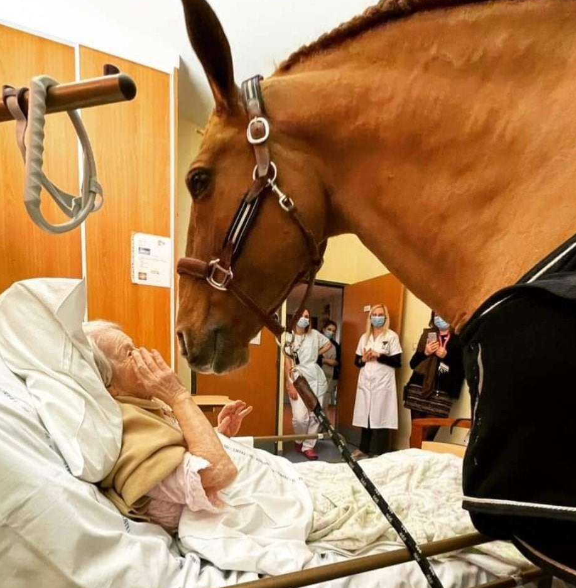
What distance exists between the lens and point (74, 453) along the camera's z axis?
2.29 feet

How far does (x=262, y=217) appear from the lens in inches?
23.4

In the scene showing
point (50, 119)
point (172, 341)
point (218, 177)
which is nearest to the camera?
point (218, 177)

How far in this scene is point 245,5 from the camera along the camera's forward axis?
1903mm

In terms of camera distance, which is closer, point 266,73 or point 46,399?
point 46,399

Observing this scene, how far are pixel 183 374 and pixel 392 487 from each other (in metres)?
1.97

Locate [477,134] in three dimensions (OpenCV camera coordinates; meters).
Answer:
(0.21, -0.18, 0.46)

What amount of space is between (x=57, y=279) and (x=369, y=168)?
0.69 metres

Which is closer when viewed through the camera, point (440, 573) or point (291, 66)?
point (291, 66)

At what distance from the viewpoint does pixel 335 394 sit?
13.9 feet

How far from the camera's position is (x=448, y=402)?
2.70m

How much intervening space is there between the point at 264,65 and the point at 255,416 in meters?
2.36

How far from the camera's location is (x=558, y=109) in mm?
417

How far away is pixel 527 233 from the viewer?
0.41 meters

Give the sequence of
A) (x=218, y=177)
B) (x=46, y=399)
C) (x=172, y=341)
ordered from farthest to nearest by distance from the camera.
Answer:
(x=172, y=341)
(x=46, y=399)
(x=218, y=177)

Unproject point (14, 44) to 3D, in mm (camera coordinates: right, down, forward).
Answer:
(-1178, -1074, 1813)

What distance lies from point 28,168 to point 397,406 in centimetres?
321

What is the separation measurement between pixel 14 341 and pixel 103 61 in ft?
5.78

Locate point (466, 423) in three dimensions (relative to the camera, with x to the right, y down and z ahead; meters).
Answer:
(0.94, 0.68, 2.21)

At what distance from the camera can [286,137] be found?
0.57 m

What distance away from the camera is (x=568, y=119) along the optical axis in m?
0.41

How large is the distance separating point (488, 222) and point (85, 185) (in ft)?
1.56

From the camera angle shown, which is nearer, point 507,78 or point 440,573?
point 507,78
